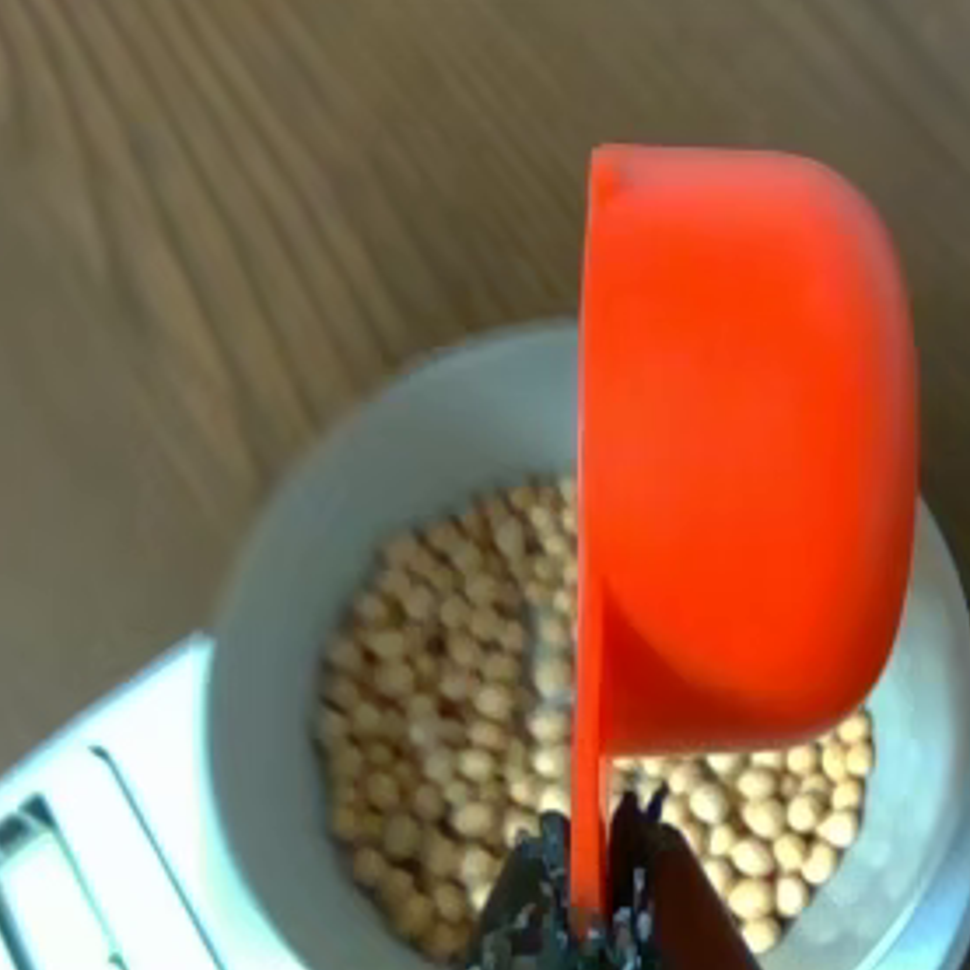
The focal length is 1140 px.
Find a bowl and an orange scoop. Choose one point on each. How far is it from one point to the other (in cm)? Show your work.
Bowl: at (463, 428), depth: about 20.4 cm
Orange scoop: at (744, 323), depth: about 9.7 cm
Difference in the image plane: about 3.3 cm
Depth difference = 20.4 - 9.7 = 10.7 cm
Total distance = sqrt(difference in the image plane^2 + depth difference^2) = sqrt(3.3^2 + 10.7^2) = 11.2 cm
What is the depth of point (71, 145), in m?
0.34
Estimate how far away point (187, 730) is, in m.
0.24
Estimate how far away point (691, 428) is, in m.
0.09
